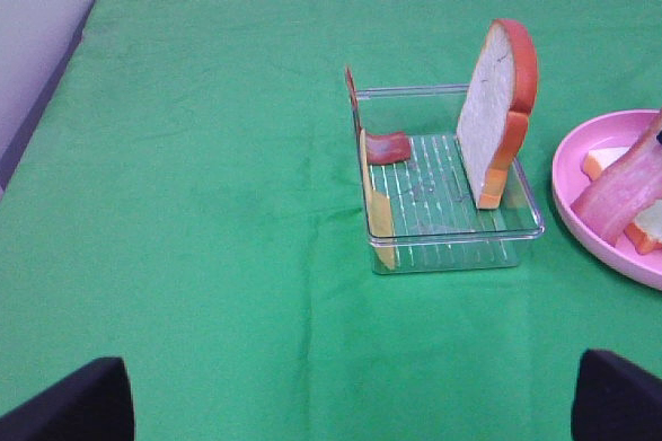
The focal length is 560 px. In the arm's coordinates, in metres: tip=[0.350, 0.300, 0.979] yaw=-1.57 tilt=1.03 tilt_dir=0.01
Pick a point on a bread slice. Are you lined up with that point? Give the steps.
Bread slice: pixel (493, 124)
Where the gripper would land if it went straight down: below the image
Gap right in the image: about 0.115 m
Gap up in the image: about 0.301 m
Image right, in the arm's axes = (cos(yaw), sin(yaw)) = (cos(-1.57), sin(-1.57)) = (0.001, -1.000)
Image up, in the arm's axes = (-sin(yaw), cos(yaw)) = (1.000, 0.001)
Move = gap right * image right + gap up * image up = 0.115 * (0.001, -1.000) + 0.301 * (1.000, 0.001) = (0.301, -0.115) m
Target = tip + move = (0.350, 0.300) + (0.301, -0.115) = (0.651, 0.185) m
Length of the move = sqrt(0.301^2 + (-0.115)^2) = 0.322 m
Lined up (within 0.02 m)? 0.322 >= 0.02, so no
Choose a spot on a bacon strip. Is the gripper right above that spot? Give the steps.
Bacon strip: pixel (645, 174)
Where the gripper would land if it went straight down: below the image
Gap right in the image: about 0.225 m
Gap up in the image: about 0.257 m
Image right, in the arm's axes = (cos(yaw), sin(yaw)) = (cos(-1.57), sin(-1.57)) = (0.001, -1.000)
Image up, in the arm's axes = (-sin(yaw), cos(yaw)) = (1.000, 0.001)
Move = gap right * image right + gap up * image up = 0.225 * (0.001, -1.000) + 0.257 * (1.000, 0.001) = (0.257, -0.225) m
Target = tip + move = (0.350, 0.300) + (0.257, -0.225) = (0.607, 0.075) m
Length of the move = sqrt(0.257^2 + (-0.225)^2) = 0.342 m
Lined up (within 0.02 m)? 0.342 >= 0.02, so no
